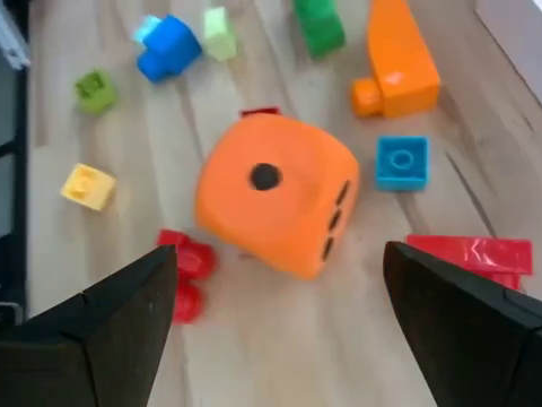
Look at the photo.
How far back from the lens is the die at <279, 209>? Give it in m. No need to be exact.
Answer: 0.20m, roughly.
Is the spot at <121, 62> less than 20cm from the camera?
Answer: No
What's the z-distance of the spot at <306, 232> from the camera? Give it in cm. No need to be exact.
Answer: Roughly 20cm from the viewpoint.
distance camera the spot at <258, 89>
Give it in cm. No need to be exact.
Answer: It's about 32cm away.
